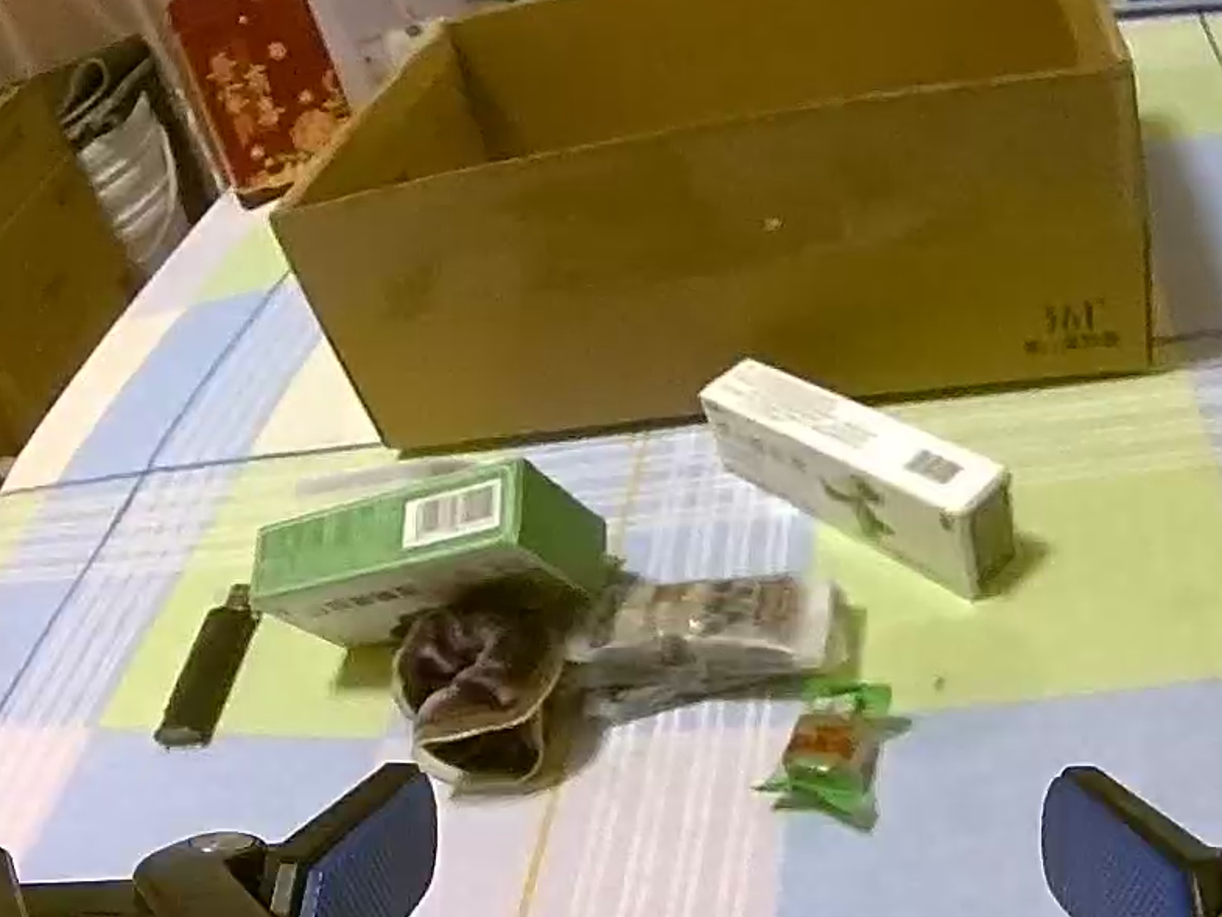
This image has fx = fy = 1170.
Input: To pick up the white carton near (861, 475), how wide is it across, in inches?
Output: 1.7 in
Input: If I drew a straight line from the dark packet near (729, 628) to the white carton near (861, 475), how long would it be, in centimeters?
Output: 6.7 cm
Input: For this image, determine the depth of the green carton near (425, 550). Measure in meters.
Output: 0.351 m
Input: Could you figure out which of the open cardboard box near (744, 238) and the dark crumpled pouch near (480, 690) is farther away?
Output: The open cardboard box
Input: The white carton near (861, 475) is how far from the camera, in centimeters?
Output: 37.5 cm
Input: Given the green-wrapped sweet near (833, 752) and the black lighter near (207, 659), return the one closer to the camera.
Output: The green-wrapped sweet
